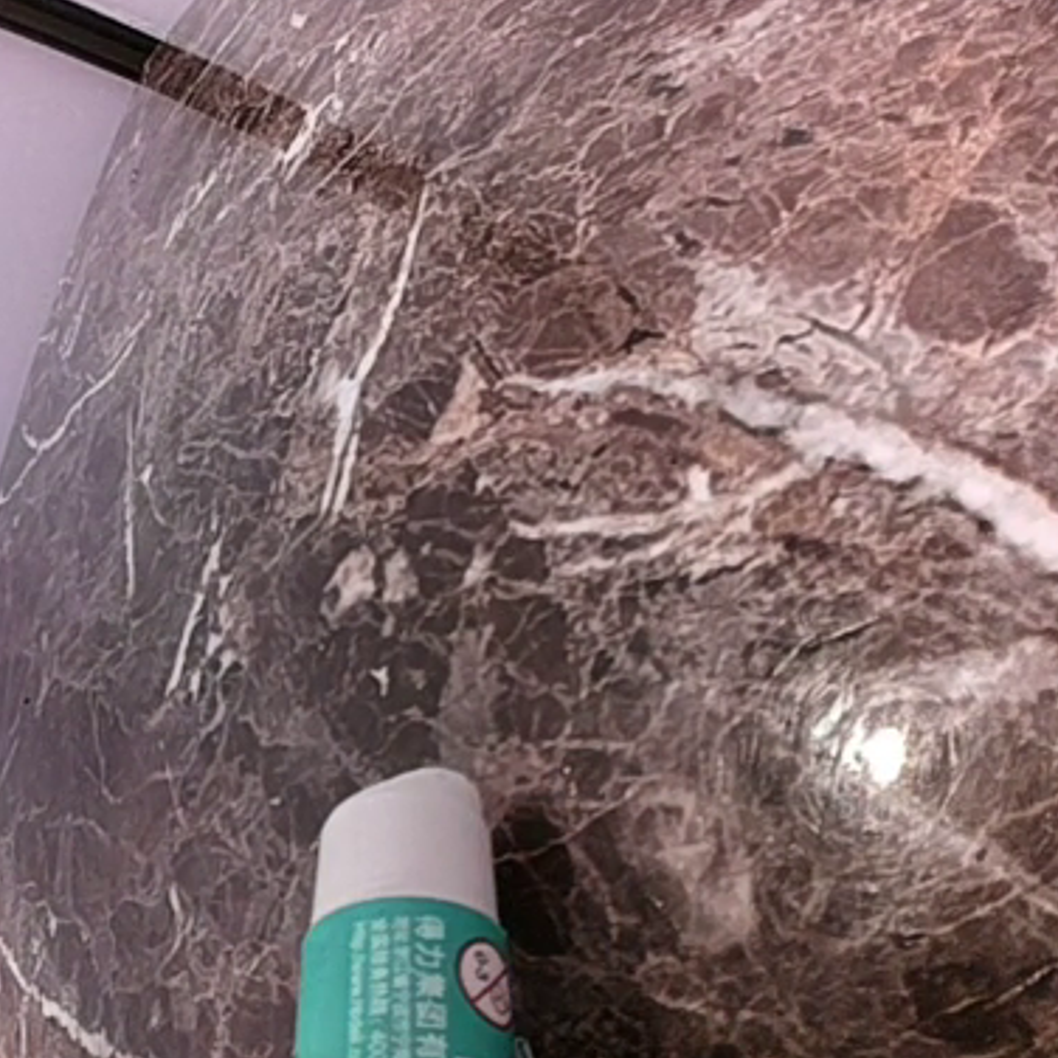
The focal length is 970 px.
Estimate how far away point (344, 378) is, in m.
0.189
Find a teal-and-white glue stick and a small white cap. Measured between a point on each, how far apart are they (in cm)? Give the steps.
Teal-and-white glue stick: at (403, 1050), depth ≈ 8.3 cm
Small white cap: at (409, 839), depth ≈ 10.4 cm
Gap across the image ≈ 1.6 cm
Depth gap = 10.4 - 8.3 = 2.1 cm
Total distance = sqrt(gap across the image^2 + depth gap^2) = sqrt(1.6^2 + 2.1^2) = 2.6 cm
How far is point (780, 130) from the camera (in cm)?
10.5
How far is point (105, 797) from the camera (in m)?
0.249
